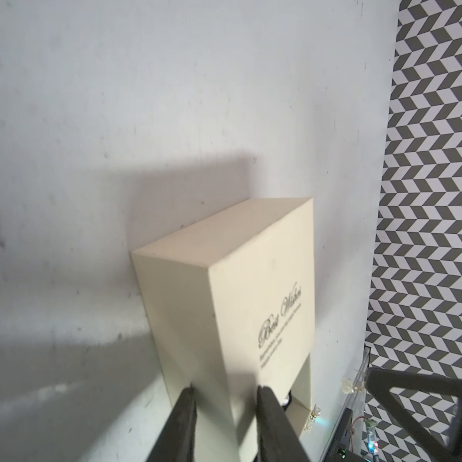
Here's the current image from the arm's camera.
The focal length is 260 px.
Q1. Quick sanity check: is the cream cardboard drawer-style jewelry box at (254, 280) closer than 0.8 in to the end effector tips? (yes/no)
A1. No.

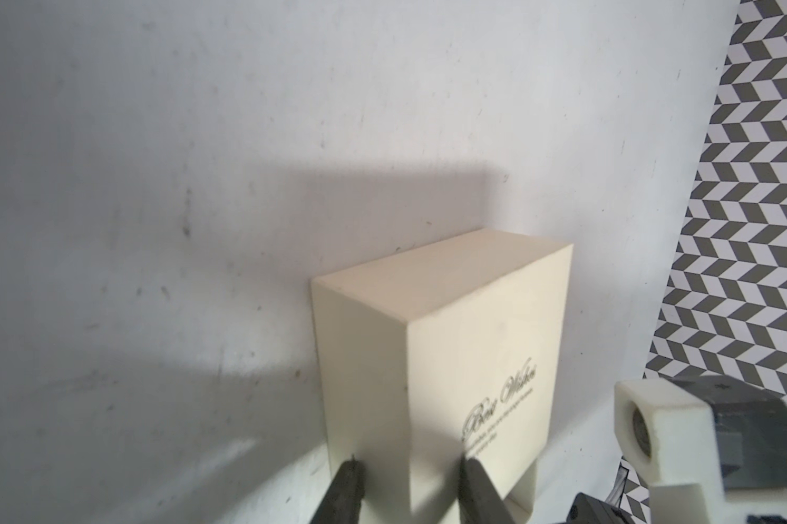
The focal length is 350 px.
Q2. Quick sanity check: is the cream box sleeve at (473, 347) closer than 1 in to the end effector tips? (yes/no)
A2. No.

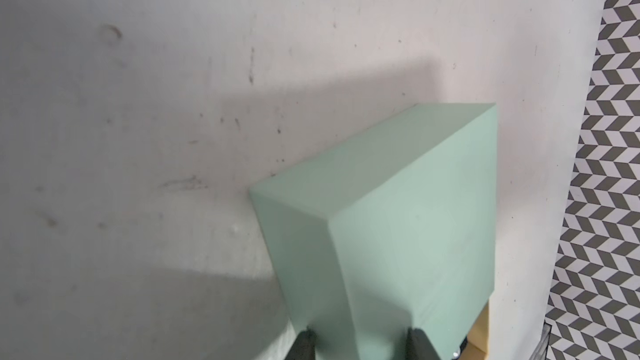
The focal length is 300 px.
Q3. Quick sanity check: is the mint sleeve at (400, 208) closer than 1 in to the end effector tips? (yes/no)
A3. No.

